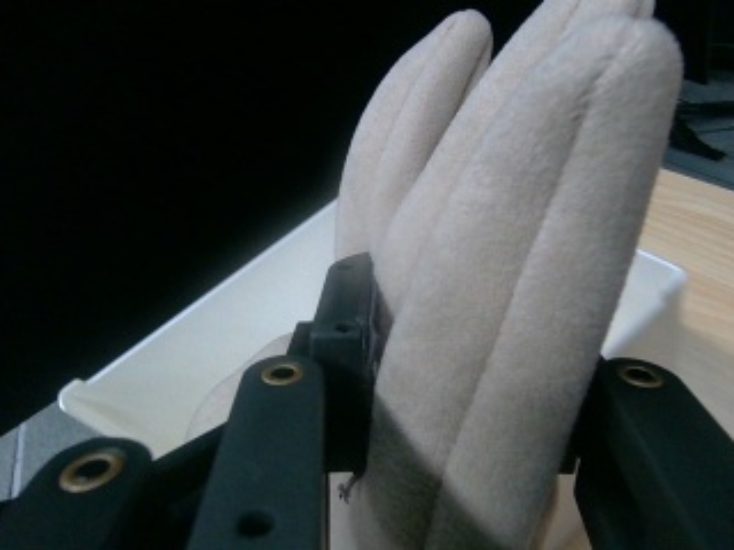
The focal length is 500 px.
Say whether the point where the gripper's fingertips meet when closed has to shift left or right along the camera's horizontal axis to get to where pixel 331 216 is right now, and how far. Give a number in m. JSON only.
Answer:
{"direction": "left", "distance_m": 0.037}

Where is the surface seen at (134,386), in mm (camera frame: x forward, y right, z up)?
(333, -153, -73)

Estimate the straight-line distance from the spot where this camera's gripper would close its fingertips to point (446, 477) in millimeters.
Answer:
46

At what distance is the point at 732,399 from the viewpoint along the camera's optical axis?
294 millimetres

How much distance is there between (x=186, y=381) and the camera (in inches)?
13.81

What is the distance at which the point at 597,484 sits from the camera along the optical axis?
0.235ft

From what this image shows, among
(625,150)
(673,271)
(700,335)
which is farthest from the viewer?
(700,335)

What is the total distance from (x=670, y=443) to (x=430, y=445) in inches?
1.22

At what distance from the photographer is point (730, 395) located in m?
0.297

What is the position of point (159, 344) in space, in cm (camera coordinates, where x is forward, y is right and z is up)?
(32.9, -13.5, -4.6)

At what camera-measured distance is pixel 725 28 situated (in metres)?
1.276

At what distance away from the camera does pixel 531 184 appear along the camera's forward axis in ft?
0.208

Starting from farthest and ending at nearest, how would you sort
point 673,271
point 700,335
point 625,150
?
point 700,335, point 673,271, point 625,150

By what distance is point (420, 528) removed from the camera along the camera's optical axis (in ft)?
0.247

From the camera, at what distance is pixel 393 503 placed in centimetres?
7.7

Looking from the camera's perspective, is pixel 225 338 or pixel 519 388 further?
pixel 225 338

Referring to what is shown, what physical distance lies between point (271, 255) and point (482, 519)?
0.938 ft

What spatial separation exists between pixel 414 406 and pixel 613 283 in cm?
3.2

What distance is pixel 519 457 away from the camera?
68 millimetres

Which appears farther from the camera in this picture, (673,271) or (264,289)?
(264,289)

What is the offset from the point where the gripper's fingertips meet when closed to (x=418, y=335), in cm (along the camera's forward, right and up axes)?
(-4.0, -0.5, -0.2)

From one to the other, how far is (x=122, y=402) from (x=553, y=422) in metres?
0.331

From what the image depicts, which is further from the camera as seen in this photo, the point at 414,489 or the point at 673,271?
the point at 673,271

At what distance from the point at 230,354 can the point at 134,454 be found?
308mm

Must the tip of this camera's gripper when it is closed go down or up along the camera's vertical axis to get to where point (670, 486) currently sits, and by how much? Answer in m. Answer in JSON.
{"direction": "down", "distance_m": 0.017}

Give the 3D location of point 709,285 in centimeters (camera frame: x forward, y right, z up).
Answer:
(34.8, 24.6, -0.7)
